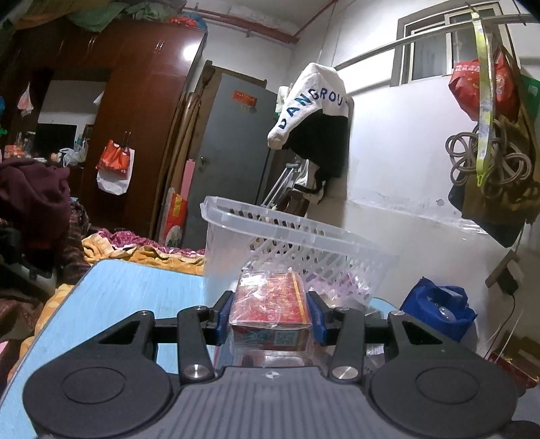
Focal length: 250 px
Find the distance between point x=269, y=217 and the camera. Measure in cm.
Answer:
around 44.8 centimetres
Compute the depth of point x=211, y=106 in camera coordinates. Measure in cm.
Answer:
around 237.9 centimetres
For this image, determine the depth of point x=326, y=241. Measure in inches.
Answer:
around 11.1 inches
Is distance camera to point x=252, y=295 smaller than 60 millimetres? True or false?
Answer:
false
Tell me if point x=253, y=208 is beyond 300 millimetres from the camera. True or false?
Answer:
true
